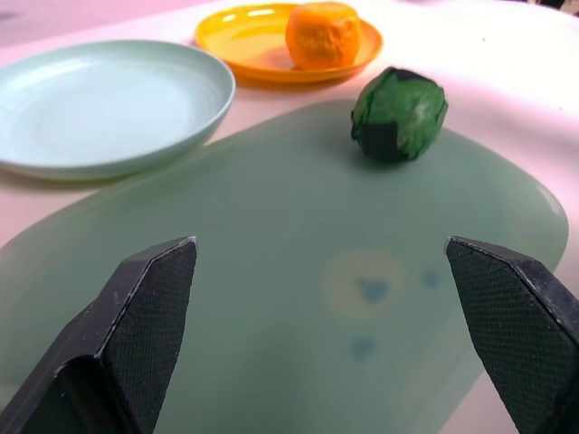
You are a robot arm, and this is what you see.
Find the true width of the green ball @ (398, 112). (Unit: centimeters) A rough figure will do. 6 cm
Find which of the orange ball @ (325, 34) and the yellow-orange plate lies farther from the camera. the yellow-orange plate
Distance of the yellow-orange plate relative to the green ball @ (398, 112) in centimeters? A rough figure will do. 26 cm
